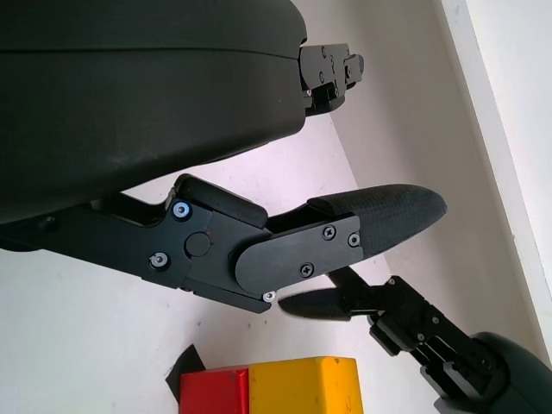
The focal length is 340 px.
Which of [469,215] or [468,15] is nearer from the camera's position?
[468,15]

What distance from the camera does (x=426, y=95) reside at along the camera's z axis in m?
0.466

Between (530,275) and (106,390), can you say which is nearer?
(106,390)

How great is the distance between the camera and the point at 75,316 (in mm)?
161

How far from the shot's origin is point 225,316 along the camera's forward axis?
0.785 feet

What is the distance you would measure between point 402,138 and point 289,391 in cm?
43.8

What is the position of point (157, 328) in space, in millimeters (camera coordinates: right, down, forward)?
(-68, 72, 194)

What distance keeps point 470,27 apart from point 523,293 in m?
0.399

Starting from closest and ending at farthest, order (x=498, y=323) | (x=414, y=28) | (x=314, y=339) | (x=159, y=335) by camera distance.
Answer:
(x=159, y=335)
(x=314, y=339)
(x=414, y=28)
(x=498, y=323)

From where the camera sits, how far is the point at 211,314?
0.229 metres

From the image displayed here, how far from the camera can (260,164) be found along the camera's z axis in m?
0.334

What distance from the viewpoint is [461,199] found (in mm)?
505

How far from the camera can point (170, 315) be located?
204mm

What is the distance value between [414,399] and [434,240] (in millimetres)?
247

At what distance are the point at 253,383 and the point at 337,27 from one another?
484mm

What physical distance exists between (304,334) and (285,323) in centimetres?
3.2

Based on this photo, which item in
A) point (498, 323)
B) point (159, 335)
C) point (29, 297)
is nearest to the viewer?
point (29, 297)

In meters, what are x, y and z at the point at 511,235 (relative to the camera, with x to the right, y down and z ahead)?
(0.340, 0.046, 0.484)

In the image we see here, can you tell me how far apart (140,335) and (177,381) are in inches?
1.45

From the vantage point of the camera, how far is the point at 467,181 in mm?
489

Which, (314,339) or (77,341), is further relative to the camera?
(314,339)

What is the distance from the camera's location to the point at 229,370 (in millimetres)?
180

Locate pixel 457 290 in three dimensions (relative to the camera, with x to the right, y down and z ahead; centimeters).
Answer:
(31.6, 15.0, 58.3)
